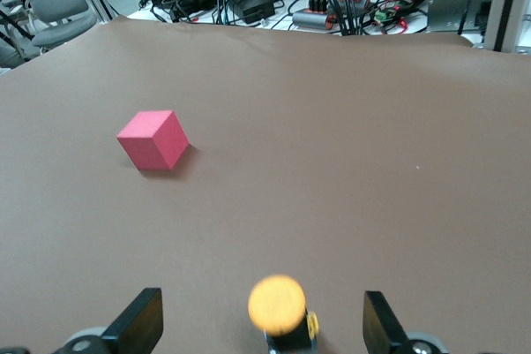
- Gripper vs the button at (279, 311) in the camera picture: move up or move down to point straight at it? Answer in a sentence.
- Move down in the image.
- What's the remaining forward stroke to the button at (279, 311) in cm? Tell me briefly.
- Around 4.8 cm forward.
